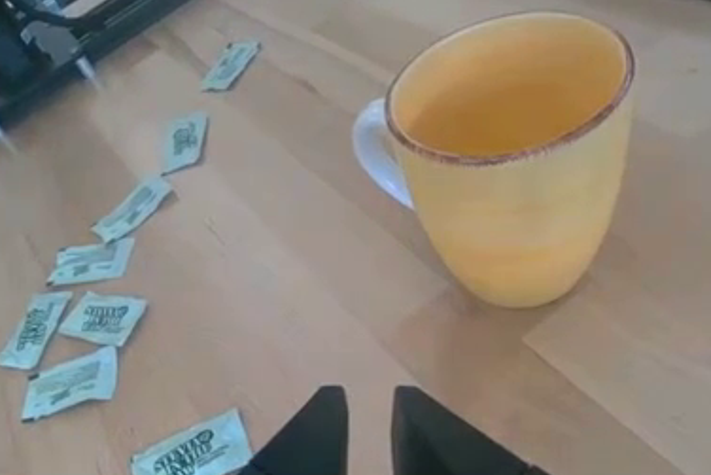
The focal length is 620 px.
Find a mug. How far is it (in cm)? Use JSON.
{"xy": [503, 112], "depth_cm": 26.1}
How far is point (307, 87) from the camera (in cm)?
45.8
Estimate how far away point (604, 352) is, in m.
0.26
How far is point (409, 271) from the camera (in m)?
0.32
